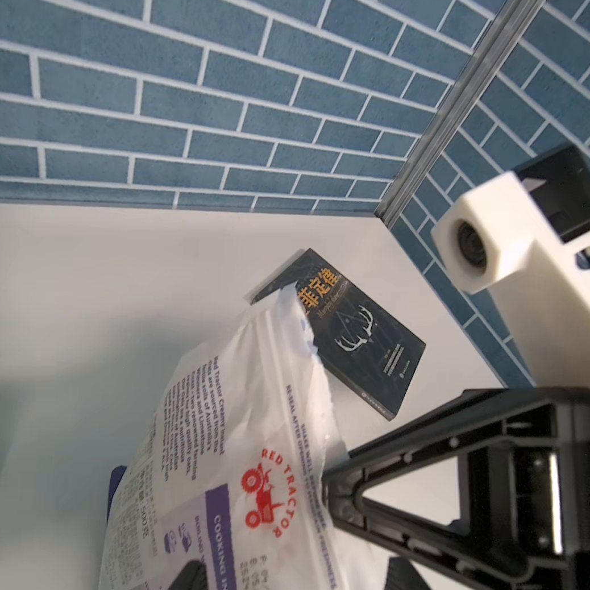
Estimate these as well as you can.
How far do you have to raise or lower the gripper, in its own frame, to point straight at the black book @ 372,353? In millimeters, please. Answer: 131 mm down
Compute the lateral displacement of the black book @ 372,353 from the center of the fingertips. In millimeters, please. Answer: 92 mm to the right
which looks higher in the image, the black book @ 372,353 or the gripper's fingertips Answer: the black book @ 372,353
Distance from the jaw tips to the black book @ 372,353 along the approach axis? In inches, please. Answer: about 13.9 in
